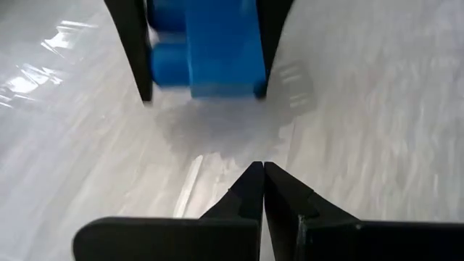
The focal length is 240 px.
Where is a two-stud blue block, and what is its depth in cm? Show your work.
Location: (206, 53)
Opposite edges: (153, 48), (261, 48)
Span in the image = 261 − 153 = 108 px
Real span ≈ 5.4 cm
Depth = focal length × real span / span in the image = 240 × 5.4 / 108 = 12.0 cm
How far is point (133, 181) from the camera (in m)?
0.148
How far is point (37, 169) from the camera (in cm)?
15.5
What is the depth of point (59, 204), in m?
0.143
